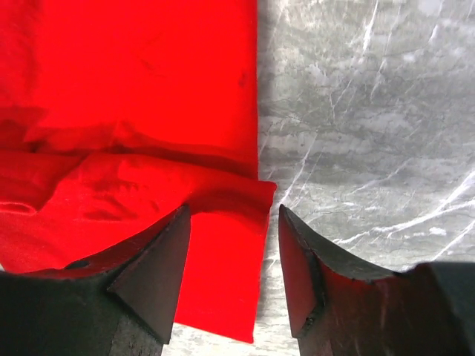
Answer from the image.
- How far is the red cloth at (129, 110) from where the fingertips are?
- around 7.7 cm
